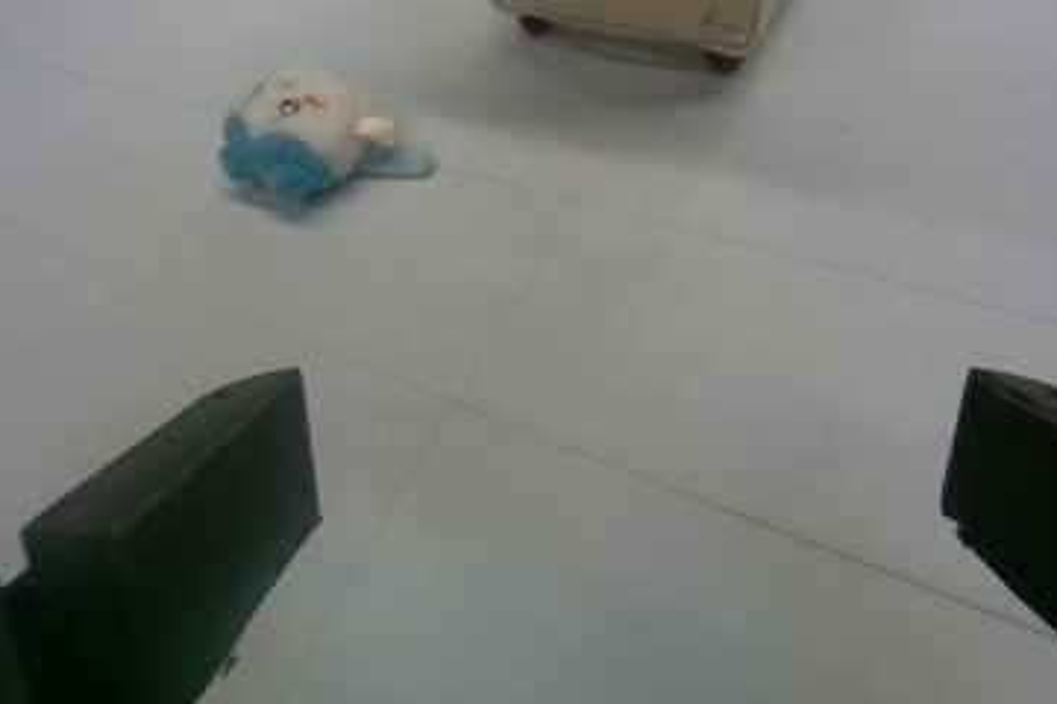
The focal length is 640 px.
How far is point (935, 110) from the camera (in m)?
0.25
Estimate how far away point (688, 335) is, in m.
0.21
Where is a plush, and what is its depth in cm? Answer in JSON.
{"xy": [303, 139], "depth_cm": 24.1}
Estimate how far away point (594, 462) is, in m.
0.19
